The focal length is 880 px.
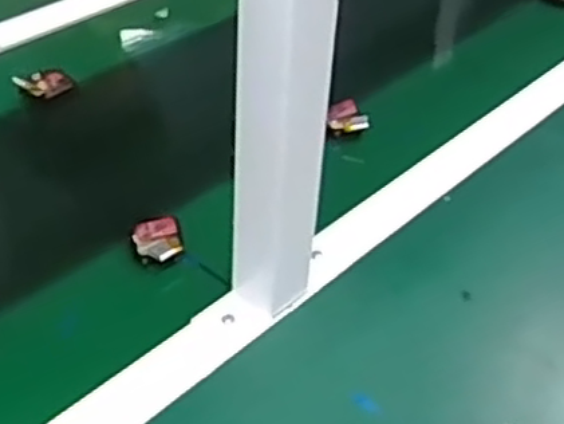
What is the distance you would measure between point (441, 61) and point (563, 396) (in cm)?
97.2

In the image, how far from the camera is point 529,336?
0.611 meters

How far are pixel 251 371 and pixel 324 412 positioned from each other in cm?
5.6

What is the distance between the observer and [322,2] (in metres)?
0.473

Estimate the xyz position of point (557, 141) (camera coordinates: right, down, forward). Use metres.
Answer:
(0.218, -0.056, 0.693)

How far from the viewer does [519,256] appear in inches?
26.19

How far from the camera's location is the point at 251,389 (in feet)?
1.846

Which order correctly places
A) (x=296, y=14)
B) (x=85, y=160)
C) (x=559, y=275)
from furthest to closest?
1. (x=85, y=160)
2. (x=559, y=275)
3. (x=296, y=14)

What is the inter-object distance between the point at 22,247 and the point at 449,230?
18.16 inches

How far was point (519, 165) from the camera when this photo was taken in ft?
2.266

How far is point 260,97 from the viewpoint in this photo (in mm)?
504

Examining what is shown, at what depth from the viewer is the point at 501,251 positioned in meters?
0.672

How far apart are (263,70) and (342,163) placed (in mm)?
294

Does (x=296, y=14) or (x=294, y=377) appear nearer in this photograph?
(x=296, y=14)

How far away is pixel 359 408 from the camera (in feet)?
1.855

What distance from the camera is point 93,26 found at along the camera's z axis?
3.384ft

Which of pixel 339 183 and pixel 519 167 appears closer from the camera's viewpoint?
pixel 519 167

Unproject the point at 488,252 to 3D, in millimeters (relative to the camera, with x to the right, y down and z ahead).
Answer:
(158, 31, 673)

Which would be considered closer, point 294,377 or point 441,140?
point 294,377

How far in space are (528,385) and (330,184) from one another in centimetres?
27.6

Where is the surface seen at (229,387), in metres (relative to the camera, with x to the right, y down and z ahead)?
(-0.033, 0.111, 0.559)

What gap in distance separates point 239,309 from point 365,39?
1.450m

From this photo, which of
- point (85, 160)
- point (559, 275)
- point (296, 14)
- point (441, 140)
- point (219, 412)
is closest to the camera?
point (296, 14)
